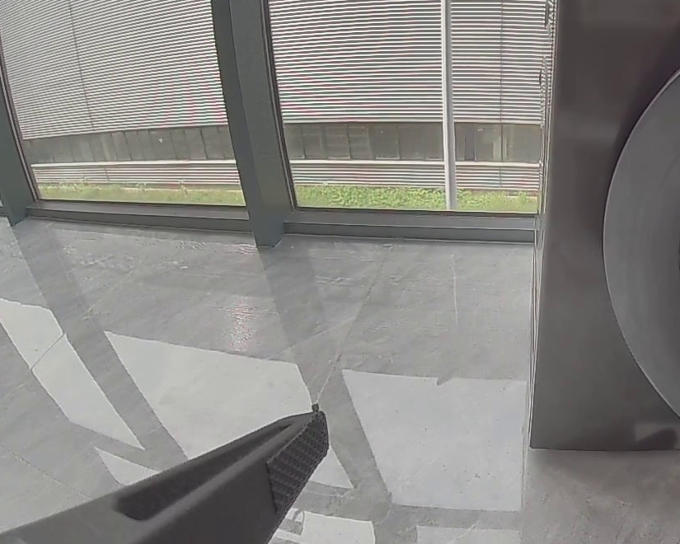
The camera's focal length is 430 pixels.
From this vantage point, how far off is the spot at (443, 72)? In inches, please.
41.9 inches
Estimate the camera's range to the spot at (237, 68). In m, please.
1.125 meters
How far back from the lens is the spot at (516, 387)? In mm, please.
768 millimeters
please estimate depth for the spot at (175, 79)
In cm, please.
138.8 centimeters
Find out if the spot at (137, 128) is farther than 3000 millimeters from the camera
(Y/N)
N
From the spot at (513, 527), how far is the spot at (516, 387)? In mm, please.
275 millimeters
